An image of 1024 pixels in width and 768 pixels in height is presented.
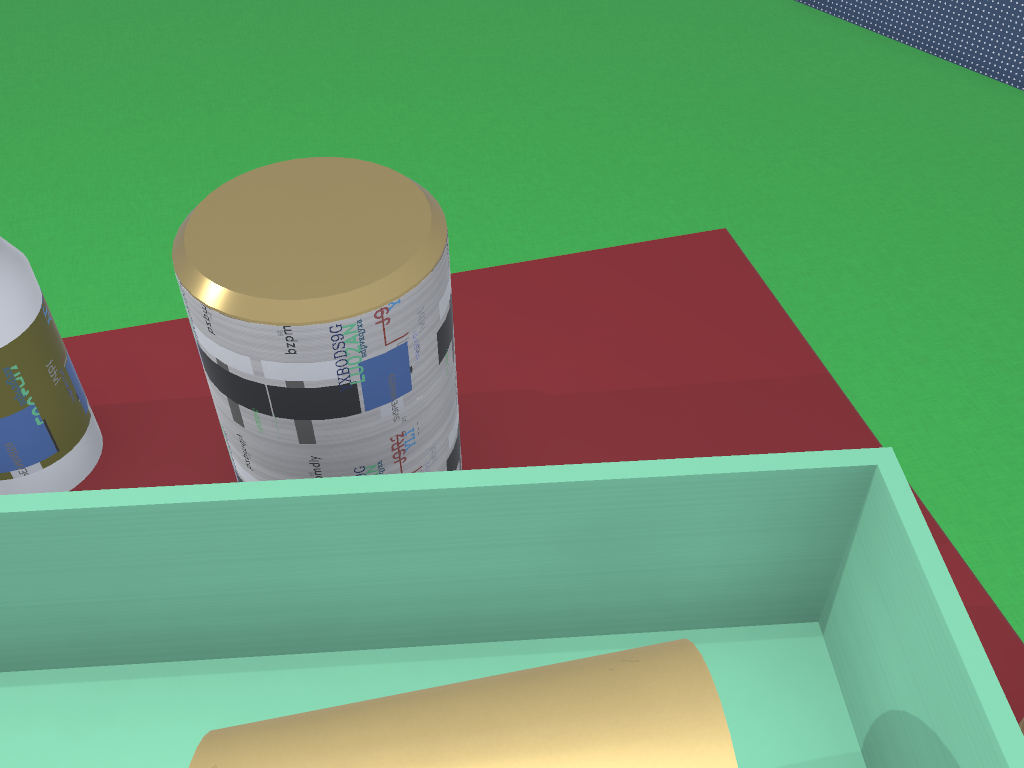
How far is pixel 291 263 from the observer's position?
0.258 m

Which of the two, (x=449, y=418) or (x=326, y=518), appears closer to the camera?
(x=326, y=518)

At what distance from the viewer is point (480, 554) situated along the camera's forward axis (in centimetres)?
26.9

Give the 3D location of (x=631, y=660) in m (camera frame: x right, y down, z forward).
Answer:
(0.025, 0.058, 0.212)

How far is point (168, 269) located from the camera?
1.945 metres

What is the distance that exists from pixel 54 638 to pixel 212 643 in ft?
0.142

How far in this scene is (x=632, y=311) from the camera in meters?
0.414

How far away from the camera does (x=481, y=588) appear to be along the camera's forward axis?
280 millimetres

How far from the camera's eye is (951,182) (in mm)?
2149

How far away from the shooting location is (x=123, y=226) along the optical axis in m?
2.048

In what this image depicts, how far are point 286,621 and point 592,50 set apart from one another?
250.8 cm

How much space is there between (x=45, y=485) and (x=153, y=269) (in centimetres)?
171.3

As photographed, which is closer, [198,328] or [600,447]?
[198,328]

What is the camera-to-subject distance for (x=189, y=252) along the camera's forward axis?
0.857 feet

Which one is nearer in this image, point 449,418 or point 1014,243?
point 449,418

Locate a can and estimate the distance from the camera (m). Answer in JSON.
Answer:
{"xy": [324, 320], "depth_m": 0.248}

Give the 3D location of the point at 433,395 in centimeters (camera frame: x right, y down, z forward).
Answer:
(-2.3, 0.3, 29.0)

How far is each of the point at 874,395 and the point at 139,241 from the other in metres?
1.425
